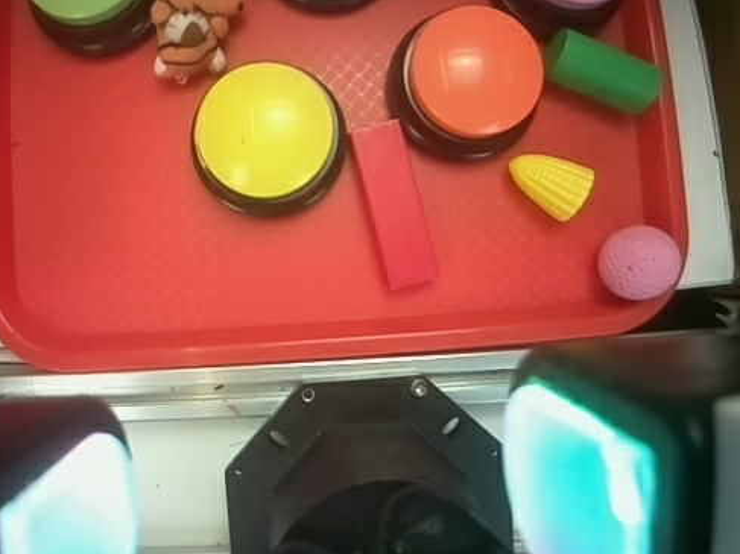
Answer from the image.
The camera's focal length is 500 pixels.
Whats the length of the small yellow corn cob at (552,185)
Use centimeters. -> Looks like 4.4 centimetres.
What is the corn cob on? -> The corn cob is on a red tray.
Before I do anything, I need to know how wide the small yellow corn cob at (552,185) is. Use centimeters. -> 2.8 centimetres
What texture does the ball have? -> The ball has a dimpled surface, like a golf ball.
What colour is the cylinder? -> Green
